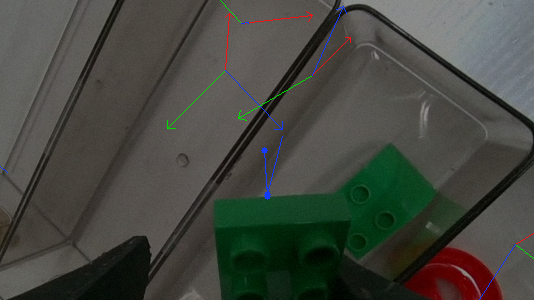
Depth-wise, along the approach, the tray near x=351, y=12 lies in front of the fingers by 5 centimetres.
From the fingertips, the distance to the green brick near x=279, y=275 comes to 6 centimetres.
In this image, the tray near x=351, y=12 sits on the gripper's right.
